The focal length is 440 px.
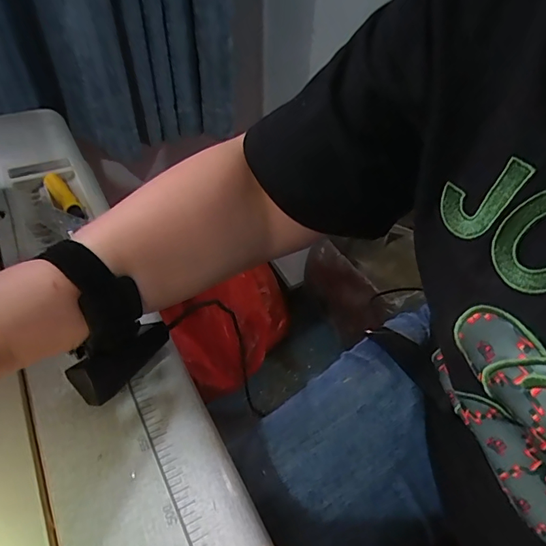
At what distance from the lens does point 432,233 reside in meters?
0.265

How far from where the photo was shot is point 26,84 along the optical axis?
71.8 cm

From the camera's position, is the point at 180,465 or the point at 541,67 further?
the point at 180,465

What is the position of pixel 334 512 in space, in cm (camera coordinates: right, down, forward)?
(5.4, 20.8, 38.3)

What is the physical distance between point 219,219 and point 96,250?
0.085 meters

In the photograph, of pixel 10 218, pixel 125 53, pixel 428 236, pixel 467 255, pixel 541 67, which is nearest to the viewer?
pixel 541 67

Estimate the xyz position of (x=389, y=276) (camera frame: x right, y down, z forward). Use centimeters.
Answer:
(30.1, 0.9, 113.7)

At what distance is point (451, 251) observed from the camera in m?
0.254

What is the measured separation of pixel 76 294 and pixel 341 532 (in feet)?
0.985

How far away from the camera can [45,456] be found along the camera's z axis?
0.290 meters

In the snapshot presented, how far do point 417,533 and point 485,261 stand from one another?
12.67 inches

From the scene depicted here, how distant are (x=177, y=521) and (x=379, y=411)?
0.229m

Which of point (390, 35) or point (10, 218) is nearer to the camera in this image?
point (390, 35)

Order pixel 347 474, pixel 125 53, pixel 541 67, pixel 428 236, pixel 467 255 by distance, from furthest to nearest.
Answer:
pixel 125 53
pixel 347 474
pixel 428 236
pixel 467 255
pixel 541 67

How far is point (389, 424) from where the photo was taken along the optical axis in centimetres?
42.4

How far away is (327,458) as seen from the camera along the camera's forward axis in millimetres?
401

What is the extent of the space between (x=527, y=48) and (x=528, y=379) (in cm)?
16.1

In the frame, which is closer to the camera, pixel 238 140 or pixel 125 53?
pixel 238 140

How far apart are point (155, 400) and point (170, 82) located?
2.223 ft

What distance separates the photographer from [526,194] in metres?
0.214

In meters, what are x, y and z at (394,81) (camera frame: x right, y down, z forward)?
(0.068, -0.107, 0.246)

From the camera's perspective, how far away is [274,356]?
3.987ft

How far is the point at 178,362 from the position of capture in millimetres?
357
